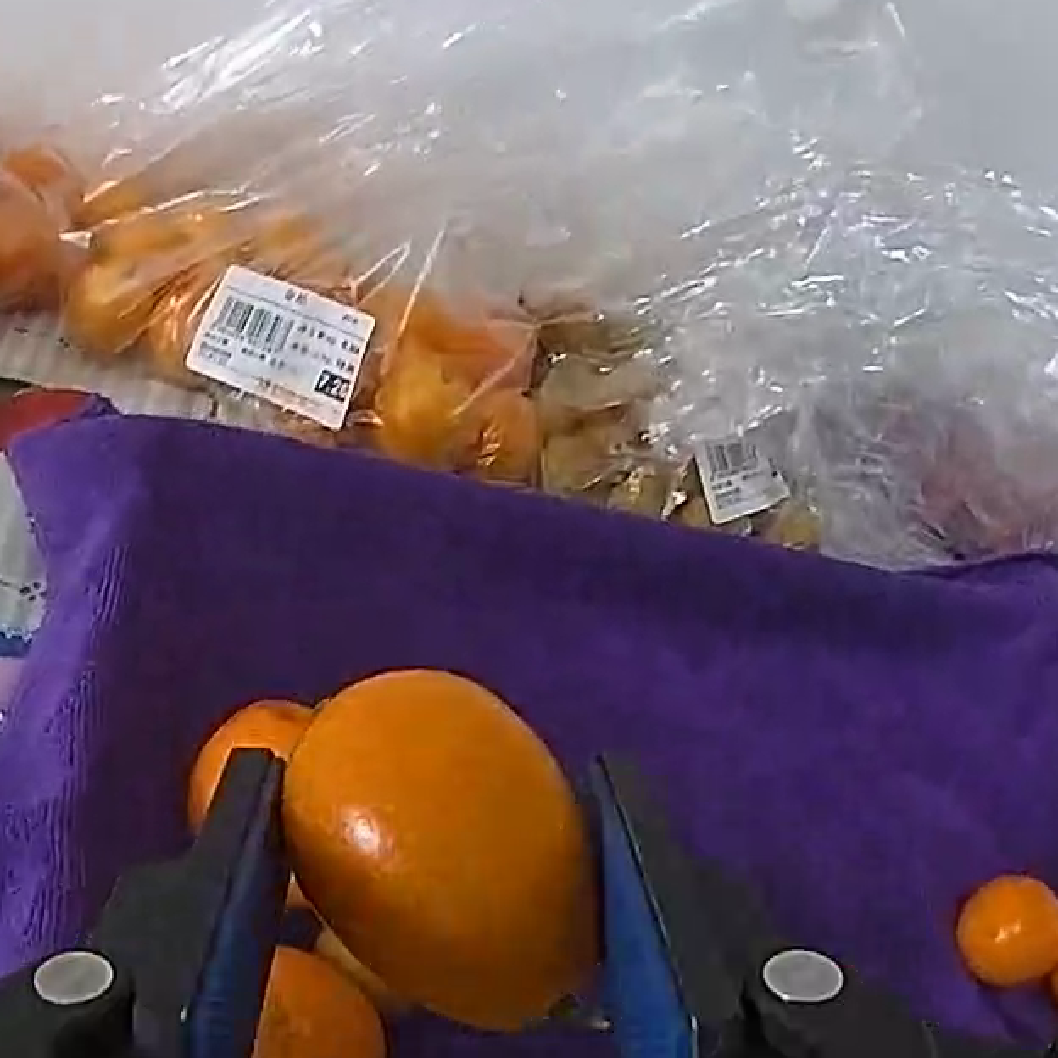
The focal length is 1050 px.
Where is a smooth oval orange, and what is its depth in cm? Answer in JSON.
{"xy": [436, 840], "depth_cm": 9.8}
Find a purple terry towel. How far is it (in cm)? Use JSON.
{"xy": [870, 741], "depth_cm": 30.0}
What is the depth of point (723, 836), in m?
0.256
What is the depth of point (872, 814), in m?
0.275
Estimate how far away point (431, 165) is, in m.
0.327
